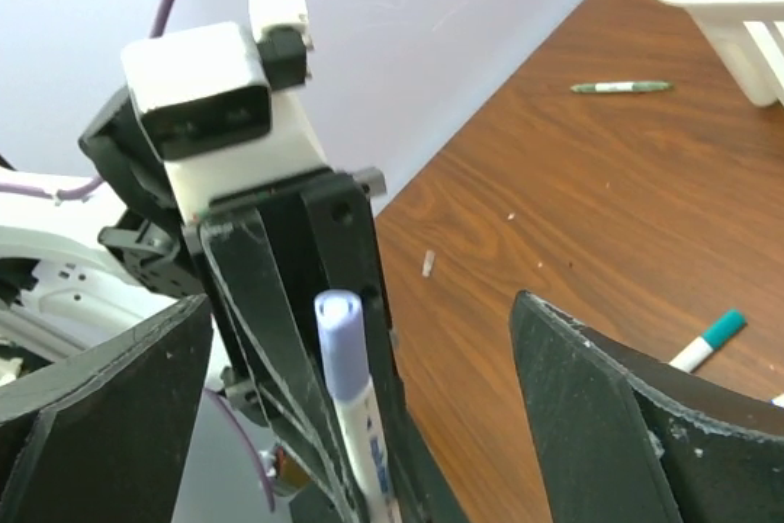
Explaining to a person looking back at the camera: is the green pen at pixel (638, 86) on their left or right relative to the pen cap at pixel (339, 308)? Left
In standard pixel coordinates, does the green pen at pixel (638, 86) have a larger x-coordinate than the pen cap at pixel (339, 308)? Yes
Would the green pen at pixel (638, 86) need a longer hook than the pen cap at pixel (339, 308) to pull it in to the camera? Yes
